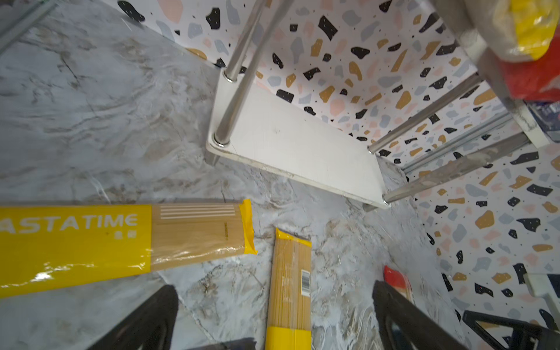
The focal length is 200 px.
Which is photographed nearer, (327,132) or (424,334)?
(424,334)

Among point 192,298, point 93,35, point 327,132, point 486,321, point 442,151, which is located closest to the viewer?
point 192,298

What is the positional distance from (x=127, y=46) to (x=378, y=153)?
0.865m

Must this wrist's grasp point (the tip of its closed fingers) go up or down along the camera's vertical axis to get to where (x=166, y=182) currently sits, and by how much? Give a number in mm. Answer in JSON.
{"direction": "up", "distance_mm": 53}

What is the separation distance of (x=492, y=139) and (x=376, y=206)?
1.764 feet

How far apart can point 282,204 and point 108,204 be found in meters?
0.287

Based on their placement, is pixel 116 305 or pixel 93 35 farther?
pixel 93 35

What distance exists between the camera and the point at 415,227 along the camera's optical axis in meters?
0.703

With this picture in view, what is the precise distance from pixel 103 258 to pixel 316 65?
580 millimetres

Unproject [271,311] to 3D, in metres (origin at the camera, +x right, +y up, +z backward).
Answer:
(-0.007, -0.185, -0.307)

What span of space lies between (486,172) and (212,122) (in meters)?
0.915

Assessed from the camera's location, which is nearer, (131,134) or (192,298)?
(192,298)

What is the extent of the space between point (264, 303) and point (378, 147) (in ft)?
1.678

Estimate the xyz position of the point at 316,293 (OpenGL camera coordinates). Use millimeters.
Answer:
(76, -196, -377)

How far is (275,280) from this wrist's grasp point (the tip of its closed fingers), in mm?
255

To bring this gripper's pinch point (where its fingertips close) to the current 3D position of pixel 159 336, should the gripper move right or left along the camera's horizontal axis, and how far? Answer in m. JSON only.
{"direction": "left", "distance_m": 0.047}

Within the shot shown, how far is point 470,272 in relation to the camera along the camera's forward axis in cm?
65.5

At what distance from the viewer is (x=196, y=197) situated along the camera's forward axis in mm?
333

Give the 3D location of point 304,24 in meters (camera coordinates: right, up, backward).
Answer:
(0.066, 0.347, -0.458)

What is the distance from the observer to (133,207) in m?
0.259

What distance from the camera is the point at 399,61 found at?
529 mm

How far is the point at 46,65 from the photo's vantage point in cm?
29.6

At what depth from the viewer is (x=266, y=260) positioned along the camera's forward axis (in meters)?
0.353

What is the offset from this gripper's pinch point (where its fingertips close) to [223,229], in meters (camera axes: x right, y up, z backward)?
(-0.082, -0.016, -0.212)

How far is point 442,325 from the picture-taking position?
1.791 feet

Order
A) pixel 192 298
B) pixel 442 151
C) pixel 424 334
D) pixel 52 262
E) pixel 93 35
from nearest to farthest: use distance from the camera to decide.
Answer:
pixel 424 334 → pixel 52 262 → pixel 192 298 → pixel 93 35 → pixel 442 151

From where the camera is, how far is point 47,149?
256 millimetres
